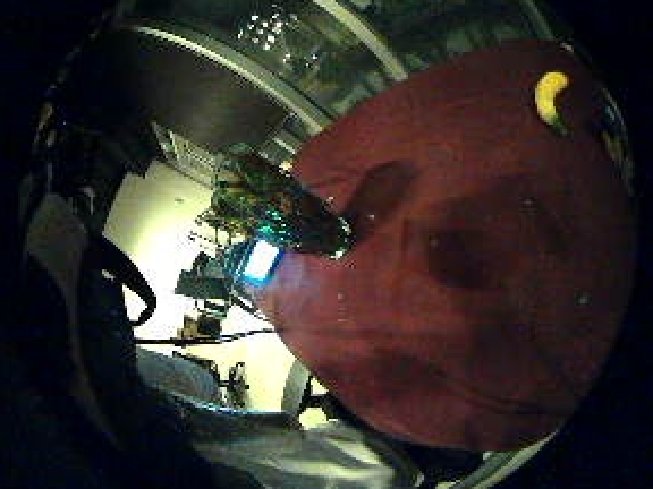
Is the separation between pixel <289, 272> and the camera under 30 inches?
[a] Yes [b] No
a
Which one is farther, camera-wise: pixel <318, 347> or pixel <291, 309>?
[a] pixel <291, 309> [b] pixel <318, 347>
a
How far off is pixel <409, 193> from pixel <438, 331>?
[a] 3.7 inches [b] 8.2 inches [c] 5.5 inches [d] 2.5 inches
b
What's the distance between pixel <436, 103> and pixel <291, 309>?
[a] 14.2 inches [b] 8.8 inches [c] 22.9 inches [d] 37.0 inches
c
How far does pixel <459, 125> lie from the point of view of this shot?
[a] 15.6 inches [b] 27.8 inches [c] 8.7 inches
c
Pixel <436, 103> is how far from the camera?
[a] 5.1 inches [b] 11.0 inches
b
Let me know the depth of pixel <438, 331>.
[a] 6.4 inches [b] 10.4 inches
a
